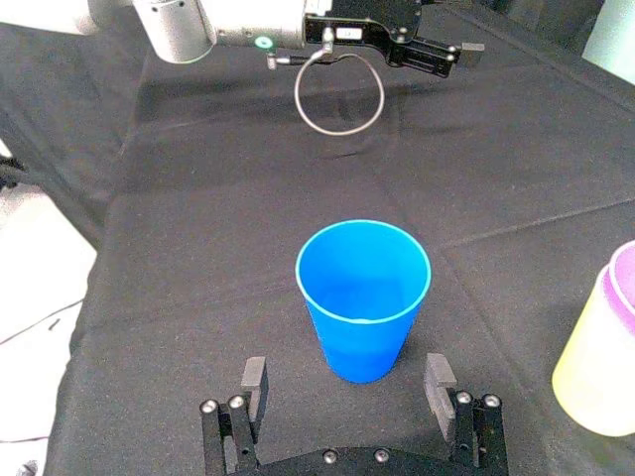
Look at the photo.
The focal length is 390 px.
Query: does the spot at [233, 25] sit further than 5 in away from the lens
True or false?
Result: true
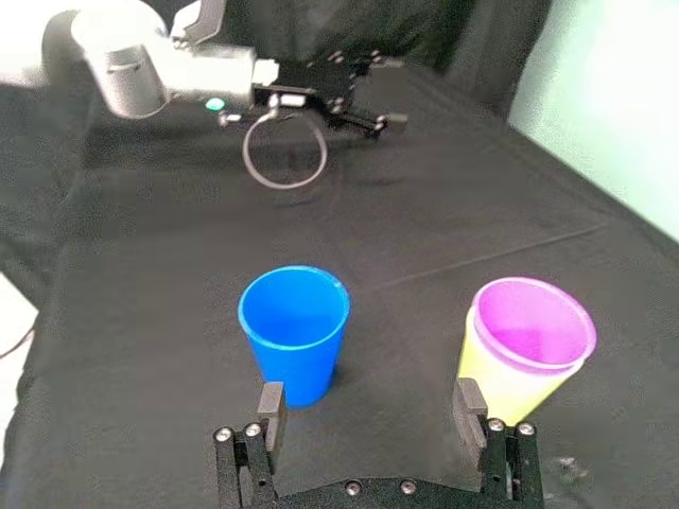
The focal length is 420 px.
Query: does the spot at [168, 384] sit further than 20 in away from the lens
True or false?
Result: false
